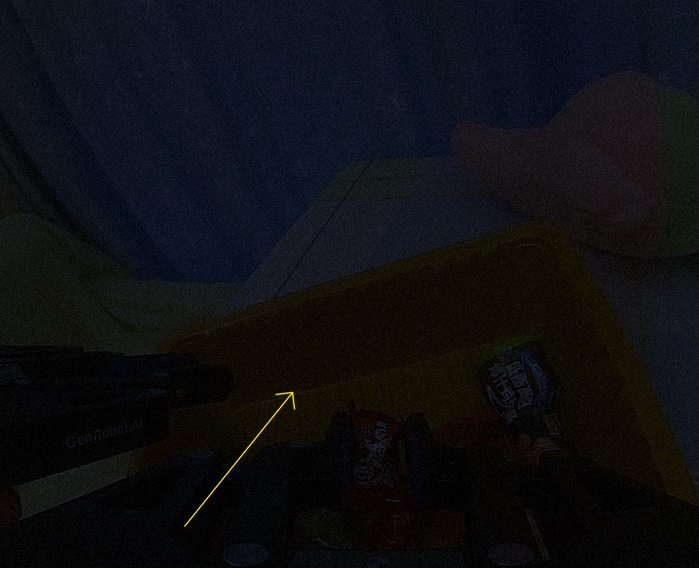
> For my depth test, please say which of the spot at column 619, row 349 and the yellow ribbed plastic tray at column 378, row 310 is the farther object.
The yellow ribbed plastic tray at column 378, row 310
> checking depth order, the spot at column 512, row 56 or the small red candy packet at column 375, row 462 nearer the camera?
The small red candy packet at column 375, row 462
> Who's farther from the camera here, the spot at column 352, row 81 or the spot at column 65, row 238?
The spot at column 65, row 238
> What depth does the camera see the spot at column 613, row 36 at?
42.6 centimetres
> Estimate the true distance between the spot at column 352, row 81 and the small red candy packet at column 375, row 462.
53.4 centimetres
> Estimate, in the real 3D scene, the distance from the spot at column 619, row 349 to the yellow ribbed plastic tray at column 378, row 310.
14.5 centimetres
